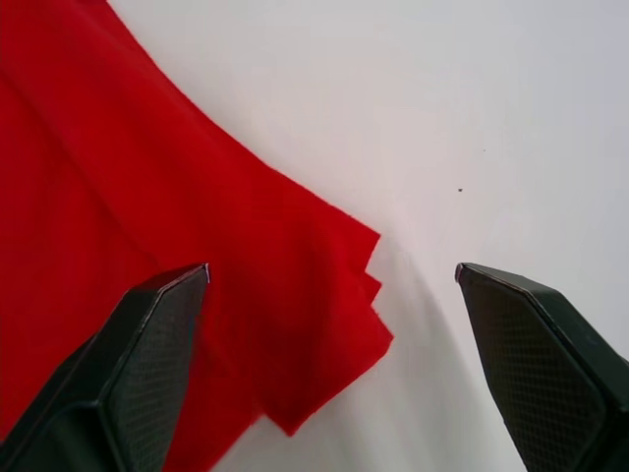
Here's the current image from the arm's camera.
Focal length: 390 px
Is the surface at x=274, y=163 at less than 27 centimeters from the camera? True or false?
true

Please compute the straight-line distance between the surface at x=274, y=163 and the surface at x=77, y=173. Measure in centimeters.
About 6.6 centimeters.

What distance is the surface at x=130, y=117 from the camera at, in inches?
Approximately 5.0 inches.

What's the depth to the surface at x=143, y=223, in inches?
Approximately 4.7 inches.

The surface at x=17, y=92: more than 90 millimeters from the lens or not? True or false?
true

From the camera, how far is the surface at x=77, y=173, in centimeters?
Around 12.7 centimeters.

